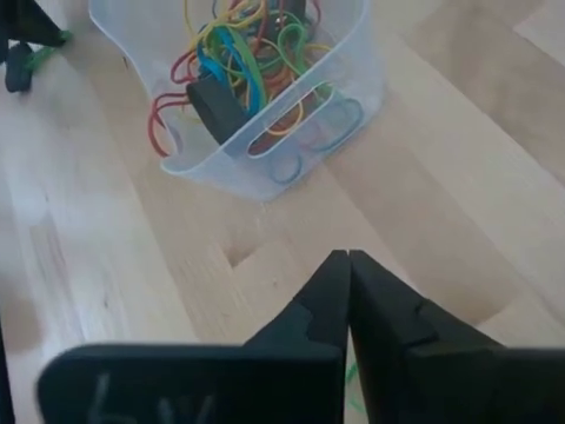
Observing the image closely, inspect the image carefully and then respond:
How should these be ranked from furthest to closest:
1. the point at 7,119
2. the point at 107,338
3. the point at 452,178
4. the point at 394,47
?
the point at 7,119, the point at 107,338, the point at 394,47, the point at 452,178

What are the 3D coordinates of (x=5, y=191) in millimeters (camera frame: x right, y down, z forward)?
(-293, -22, 426)

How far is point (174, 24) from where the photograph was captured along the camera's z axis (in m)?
0.363

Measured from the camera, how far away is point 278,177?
25.1 cm

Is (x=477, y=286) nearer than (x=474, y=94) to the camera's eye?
Yes

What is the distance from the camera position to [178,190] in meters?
0.310

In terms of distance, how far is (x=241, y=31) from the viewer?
0.881 feet

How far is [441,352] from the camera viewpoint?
0.054m

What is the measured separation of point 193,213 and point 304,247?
98 mm

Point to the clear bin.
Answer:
(253,94)

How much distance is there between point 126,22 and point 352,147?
0.688 ft

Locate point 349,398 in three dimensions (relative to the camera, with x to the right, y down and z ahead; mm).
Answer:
(37, 102, 207)

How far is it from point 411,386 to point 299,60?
0.818 ft

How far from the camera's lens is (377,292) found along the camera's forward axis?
3.08 inches

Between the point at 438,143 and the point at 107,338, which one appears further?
the point at 107,338

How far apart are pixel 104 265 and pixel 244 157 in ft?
0.604

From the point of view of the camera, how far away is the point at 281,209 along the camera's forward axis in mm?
261

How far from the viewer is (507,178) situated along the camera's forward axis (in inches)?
7.89
